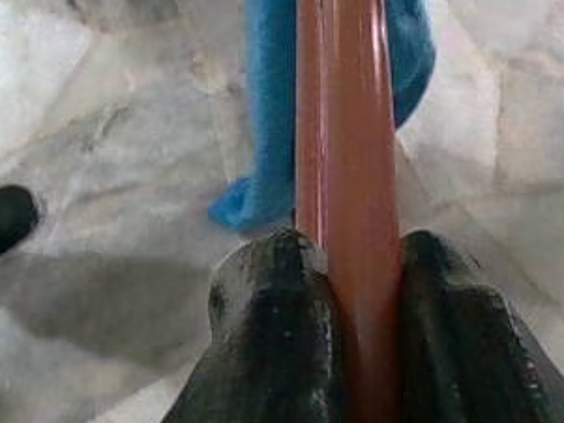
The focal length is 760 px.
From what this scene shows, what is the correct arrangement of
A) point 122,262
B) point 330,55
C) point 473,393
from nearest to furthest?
point 473,393 < point 330,55 < point 122,262

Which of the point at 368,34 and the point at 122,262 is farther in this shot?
the point at 122,262

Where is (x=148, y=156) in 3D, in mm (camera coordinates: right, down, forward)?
(-140, -57, 807)

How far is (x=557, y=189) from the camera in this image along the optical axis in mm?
825

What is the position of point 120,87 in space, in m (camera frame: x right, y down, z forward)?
(-0.175, -0.134, 0.833)

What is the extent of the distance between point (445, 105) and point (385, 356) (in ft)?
2.635

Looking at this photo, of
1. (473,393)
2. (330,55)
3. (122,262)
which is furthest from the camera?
(122,262)

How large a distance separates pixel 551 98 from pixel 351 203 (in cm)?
83.8

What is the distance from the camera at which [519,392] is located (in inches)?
2.45

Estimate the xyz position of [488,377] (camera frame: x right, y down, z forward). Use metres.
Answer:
(0.018, 0.014, 0.064)

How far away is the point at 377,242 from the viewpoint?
0.084 m

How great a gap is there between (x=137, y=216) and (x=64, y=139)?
118 millimetres

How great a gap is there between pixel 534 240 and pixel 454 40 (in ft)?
0.819

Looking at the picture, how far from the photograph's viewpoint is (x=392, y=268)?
8.3 centimetres

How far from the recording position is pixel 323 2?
109 mm

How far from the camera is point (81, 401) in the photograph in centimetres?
72.1

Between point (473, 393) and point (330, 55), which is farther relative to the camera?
point (330, 55)

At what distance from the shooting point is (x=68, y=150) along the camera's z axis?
0.806 meters

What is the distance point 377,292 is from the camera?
8.0 cm

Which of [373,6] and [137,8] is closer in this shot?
[373,6]

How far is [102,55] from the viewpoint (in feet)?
2.774

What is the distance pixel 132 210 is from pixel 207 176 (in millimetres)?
85

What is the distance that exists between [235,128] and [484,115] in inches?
10.96
